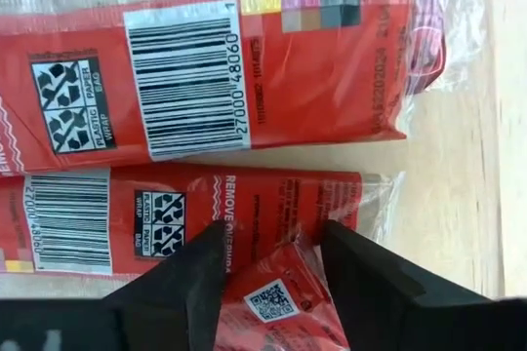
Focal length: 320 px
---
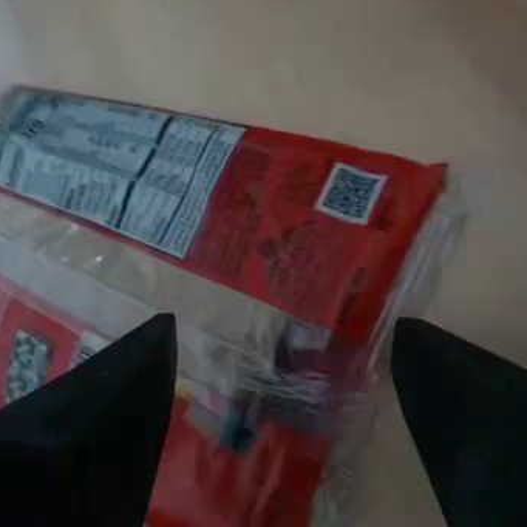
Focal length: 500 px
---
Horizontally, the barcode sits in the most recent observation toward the right.
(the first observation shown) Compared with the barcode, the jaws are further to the right in the image.
